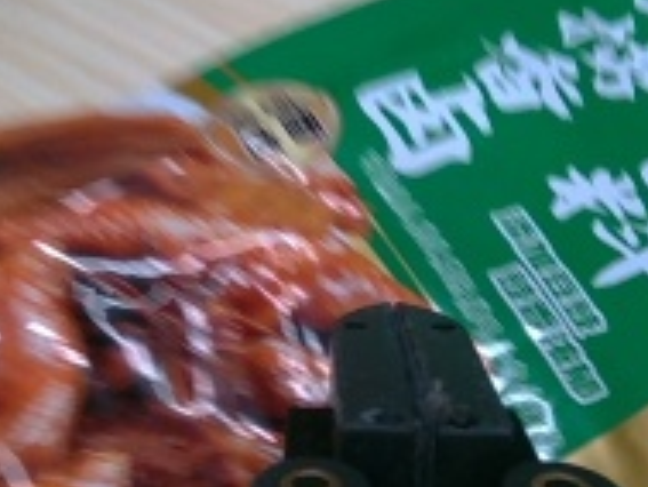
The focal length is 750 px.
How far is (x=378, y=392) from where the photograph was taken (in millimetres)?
81

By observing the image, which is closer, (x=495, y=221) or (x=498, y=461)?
(x=498, y=461)

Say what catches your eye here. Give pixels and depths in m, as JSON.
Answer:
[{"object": "red pouch", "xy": [18, 361], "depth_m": 0.116}]

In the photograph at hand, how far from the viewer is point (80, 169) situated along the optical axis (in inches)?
5.27

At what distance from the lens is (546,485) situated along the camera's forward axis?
0.071 metres

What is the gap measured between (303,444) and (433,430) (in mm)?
17

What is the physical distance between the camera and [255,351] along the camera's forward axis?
118mm

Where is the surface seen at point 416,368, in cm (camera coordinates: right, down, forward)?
(1.1, 1.5, 8.6)

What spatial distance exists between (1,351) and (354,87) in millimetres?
82

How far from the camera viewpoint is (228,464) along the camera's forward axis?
10.9 centimetres

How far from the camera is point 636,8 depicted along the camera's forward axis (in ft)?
0.567

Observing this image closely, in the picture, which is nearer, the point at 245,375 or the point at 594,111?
the point at 245,375

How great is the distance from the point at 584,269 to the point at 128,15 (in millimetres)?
105

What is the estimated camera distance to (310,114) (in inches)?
5.71

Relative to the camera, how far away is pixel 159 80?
0.500ft

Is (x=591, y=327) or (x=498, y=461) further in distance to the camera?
(x=591, y=327)

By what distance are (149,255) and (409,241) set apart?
4.6 cm

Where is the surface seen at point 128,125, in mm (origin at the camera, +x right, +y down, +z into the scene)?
(-36, -22, 140)
